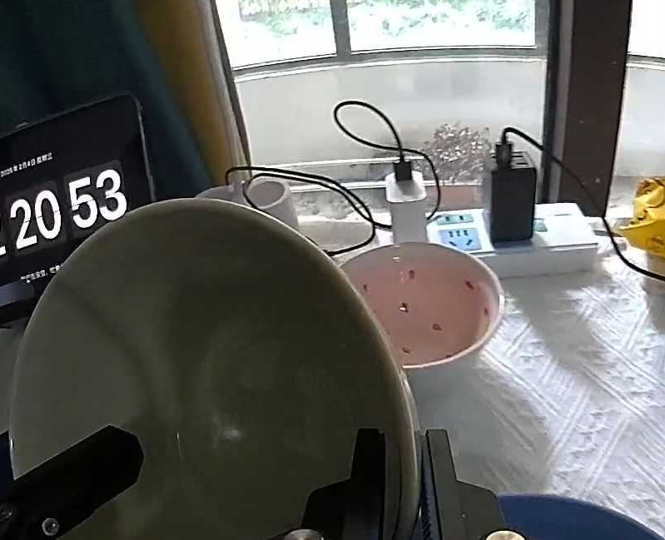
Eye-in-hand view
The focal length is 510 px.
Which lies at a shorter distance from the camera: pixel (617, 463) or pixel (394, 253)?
Pixel (617, 463) is closer to the camera.
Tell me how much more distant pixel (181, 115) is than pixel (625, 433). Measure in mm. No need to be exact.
Roughly 162 mm.
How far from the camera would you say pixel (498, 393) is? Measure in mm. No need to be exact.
I'd say 315 mm.
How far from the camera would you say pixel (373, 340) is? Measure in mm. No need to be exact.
101 mm, roughly.
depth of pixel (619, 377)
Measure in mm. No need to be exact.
Around 304 mm.
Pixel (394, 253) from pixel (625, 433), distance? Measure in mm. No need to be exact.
Estimated: 202 mm.
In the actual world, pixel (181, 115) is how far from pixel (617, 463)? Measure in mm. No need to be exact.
I get 434 mm.
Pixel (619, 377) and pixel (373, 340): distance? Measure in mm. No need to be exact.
It comes to 281 mm.
